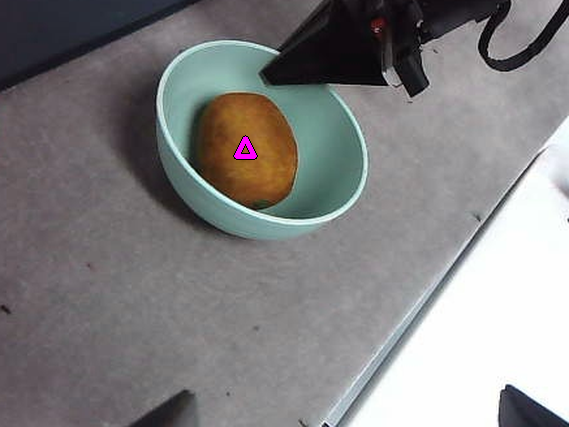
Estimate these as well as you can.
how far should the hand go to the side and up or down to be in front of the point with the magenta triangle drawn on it Left 5.7 centimetres; up 1.7 centimetres
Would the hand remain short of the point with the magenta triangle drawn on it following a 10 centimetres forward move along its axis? Yes
